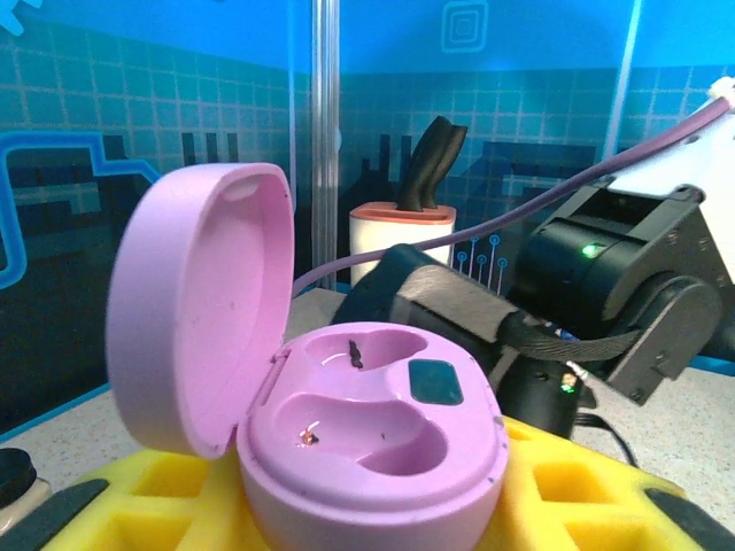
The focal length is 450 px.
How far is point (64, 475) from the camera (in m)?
0.399
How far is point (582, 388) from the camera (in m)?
0.202
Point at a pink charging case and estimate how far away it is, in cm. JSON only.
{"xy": [373, 441], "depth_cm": 6.8}
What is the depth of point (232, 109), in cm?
68.4
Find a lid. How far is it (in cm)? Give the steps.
Pixel: (195, 317)
Endpoints: (182, 452), (214, 165)
Span in pixels = sqrt((214 - 182)^2 + (452 - 165)^2) = 289 px
Physical span ≈ 3.7 cm
Depth = focal length * physical span / span in pixels = 450 * 3.7 / 289 = 5.8 cm
